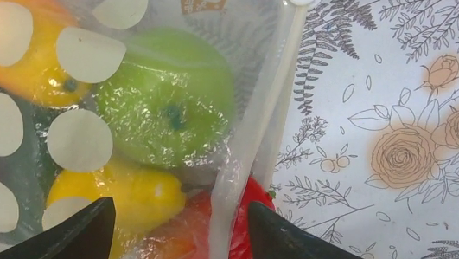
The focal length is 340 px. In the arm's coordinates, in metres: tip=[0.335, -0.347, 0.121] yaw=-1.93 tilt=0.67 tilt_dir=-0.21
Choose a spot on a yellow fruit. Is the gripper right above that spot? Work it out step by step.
Yellow fruit: pixel (148, 195)
Where the gripper would land: (186, 189)
Gap right in the picture ~ -0.020 m
Gap up in the picture ~ -0.002 m
Picture right, in the arm's axes = (cos(yaw), sin(yaw)) = (cos(-1.93), sin(-1.93)) = (-0.352, -0.936)
Picture up, in the arm's axes = (-sin(yaw), cos(yaw)) = (0.936, -0.352)
Move = gap right * picture right + gap up * picture up = -0.020 * (-0.352, -0.936) + (-0.002) * (0.936, -0.352) = (0.005, 0.019) m
New position = tip + move = (0.335, -0.347) + (0.005, 0.019) = (0.340, -0.328) m
Distance to move = sqrt(0.005**2 + 0.019**2) = 0.01965 m
Lined up (within 0.02 m)? 0.01965 < 0.02, so yes
